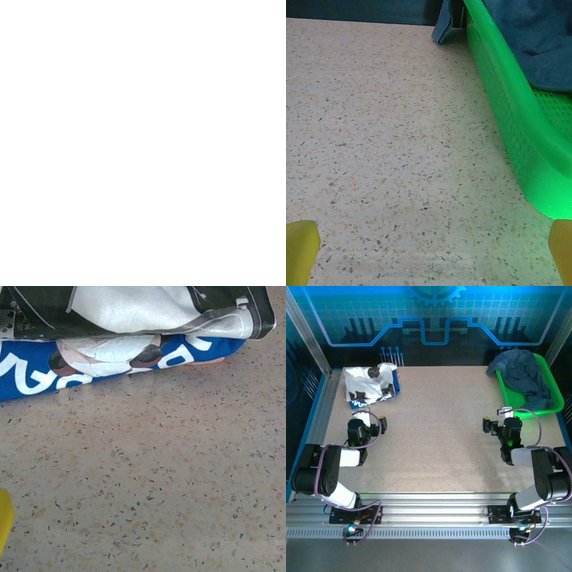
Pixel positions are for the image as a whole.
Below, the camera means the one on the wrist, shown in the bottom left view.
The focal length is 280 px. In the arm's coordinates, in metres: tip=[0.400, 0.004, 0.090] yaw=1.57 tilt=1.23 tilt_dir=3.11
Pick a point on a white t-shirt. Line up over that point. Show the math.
White t-shirt: pixel (96, 293)
Where the gripper would land: (137, 566)
Error right in the image ≈ -0.034 m
Error up in the image ≈ 0.123 m
Image right, in the arm's axes = (cos(yaw), sin(yaw)) = (cos(1.57), sin(1.57)) = (0.001, 1.000)
Image up, in the arm's axes = (-sin(yaw), cos(yaw)) = (-1.000, 0.001)
Move = error right · image right + error up · image up = -0.034 · (0.001, 1.000) + 0.123 · (-1.000, 0.001) = (-0.123, -0.034) m
New position = tip + move = (0.400, 0.004) + (-0.123, -0.034) = (0.277, -0.030) m
Distance to move = √((-0.123)² + (-0.034)²) = 0.128 m
Lined up before moving (within 0.02 m)? 0.128 ≥ 0.02, so no
